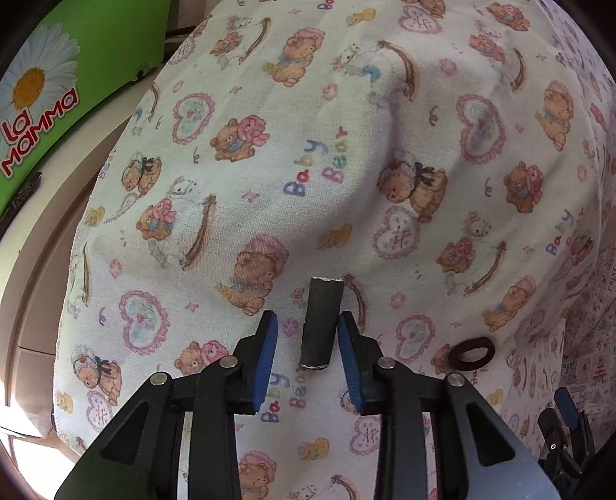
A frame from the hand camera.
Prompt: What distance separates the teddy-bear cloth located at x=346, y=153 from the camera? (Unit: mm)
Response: 96

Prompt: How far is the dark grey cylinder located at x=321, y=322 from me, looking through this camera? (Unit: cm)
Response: 11.9

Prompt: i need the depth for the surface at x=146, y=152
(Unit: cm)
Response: 11.8

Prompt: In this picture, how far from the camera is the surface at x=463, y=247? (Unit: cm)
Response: 11.3

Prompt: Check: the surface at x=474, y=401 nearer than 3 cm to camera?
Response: no

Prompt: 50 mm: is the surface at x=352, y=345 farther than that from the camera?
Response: yes

